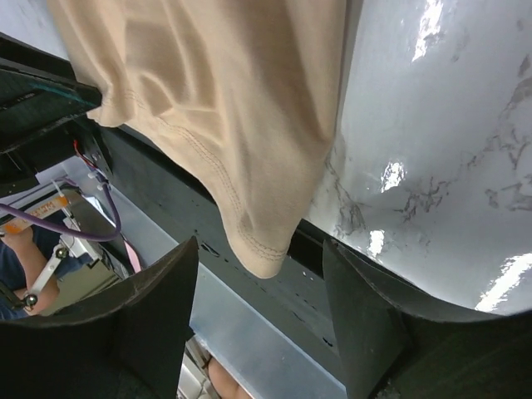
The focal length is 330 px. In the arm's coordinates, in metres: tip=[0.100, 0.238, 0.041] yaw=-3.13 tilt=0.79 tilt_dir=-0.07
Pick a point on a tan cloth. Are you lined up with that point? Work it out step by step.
Tan cloth: pixel (228, 82)
Where the gripper would land if it went straight down: (260, 245)
Offset right in the image: about -0.027 m
Offset up in the image: about 0.064 m
Image right, in the arm's axes = (cos(yaw), sin(yaw)) = (cos(-3.13), sin(-3.13)) = (-1.000, -0.012)
Image up, in the arm's axes = (-sin(yaw), cos(yaw)) = (0.012, -1.000)
Move = offset right * image right + offset up * image up = -0.027 * (-1.000, -0.012) + 0.064 * (0.012, -1.000) = (0.028, -0.064) m
New position = tip + move = (0.100, 0.238) + (0.028, -0.064) = (0.128, 0.174) m
Distance to move = sqrt(0.028^2 + (-0.064)^2) = 0.070 m
Lined up (within 0.02 m)? 0.070 >= 0.02, so no
